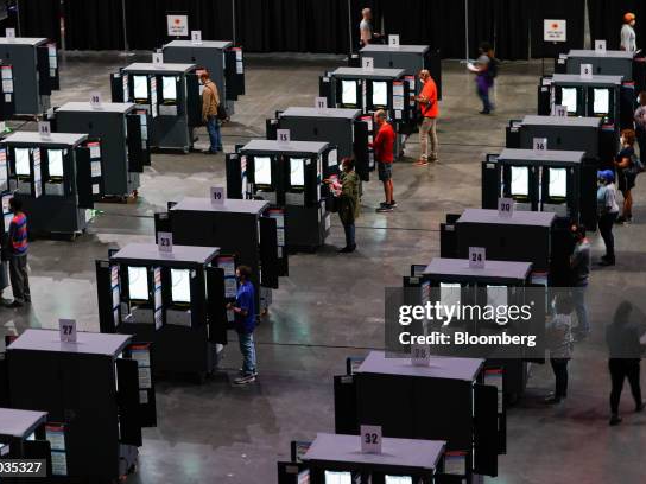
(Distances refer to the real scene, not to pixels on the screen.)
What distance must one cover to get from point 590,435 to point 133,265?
19.2 feet

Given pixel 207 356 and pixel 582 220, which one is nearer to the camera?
pixel 207 356

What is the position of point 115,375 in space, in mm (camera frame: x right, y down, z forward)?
(-2190, 1412, 16855)

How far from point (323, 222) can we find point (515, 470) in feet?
28.3

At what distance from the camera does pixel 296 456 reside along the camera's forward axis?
14726mm

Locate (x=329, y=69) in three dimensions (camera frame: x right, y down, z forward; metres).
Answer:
(0.16, -4.25, 39.22)

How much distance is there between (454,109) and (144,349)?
744 inches

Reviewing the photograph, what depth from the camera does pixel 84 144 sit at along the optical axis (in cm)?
2579

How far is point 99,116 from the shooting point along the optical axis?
27632 millimetres

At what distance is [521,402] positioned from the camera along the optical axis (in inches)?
757

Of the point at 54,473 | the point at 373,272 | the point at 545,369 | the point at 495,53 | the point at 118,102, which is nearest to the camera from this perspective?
the point at 54,473

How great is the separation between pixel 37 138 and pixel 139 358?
9505 mm

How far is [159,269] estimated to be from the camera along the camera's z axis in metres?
19.5

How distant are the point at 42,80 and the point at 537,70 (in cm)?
1210

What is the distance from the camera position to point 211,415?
19122mm

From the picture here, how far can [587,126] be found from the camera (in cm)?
2603

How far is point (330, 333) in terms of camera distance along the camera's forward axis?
853 inches

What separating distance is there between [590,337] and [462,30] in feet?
64.9

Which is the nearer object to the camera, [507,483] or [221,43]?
[507,483]

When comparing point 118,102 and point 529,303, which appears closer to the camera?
point 529,303

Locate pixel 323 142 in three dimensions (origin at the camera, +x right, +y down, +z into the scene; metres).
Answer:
(0.01, -1.55, 24.95)

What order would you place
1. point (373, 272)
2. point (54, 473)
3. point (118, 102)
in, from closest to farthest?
point (54, 473)
point (373, 272)
point (118, 102)

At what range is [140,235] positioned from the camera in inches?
1027
